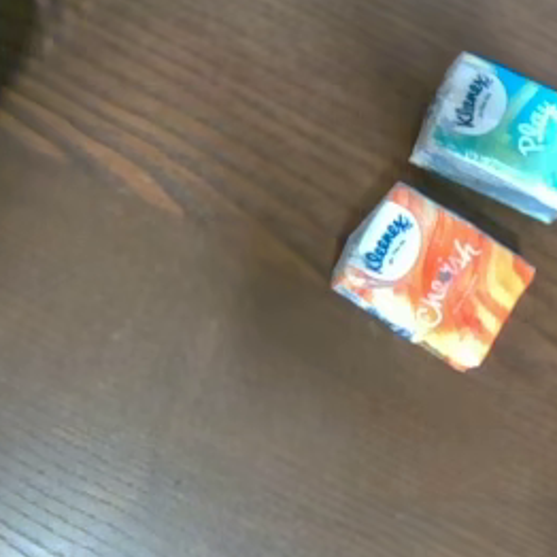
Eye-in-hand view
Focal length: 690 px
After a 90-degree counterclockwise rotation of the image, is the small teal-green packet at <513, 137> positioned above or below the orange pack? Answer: Above
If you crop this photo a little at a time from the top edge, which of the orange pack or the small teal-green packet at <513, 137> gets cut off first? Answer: The small teal-green packet
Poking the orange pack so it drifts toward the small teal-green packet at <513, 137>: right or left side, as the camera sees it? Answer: Left
